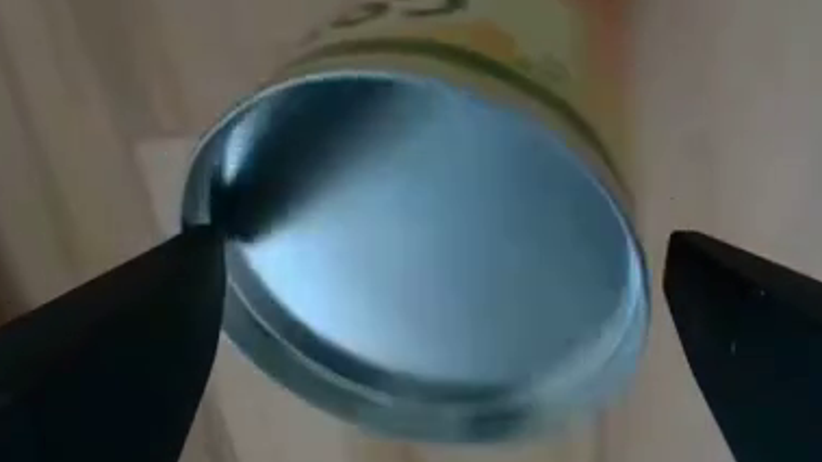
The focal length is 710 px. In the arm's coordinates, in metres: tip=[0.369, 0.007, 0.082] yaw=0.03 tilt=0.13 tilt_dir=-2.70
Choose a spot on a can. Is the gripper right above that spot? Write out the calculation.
Can: pixel (404, 183)
Going straight down, the gripper lands at: (462, 268)
Error right in the image ~ -0.009 m
Error up in the image ~ 0.016 m
Image right, in the arm's axes = (cos(yaw), sin(yaw)) = (cos(0.03), sin(0.03)) = (1.000, 0.030)
Image up, in the arm's axes = (-sin(yaw), cos(yaw)) = (-0.030, 1.000)
Move = error right * image right + error up * image up = -0.009 * (1.000, 0.030) + 0.016 * (-0.030, 1.000) = (-0.009, 0.016) m
Goal = tip + move = (0.369, 0.007) + (-0.009, 0.016) = (0.360, 0.023) m
Distance to move = sqrt((-0.009)**2 + 0.016**2) = 0.018 m
Lined up (within 0.02 m)? 0.018 < 0.02, so yes
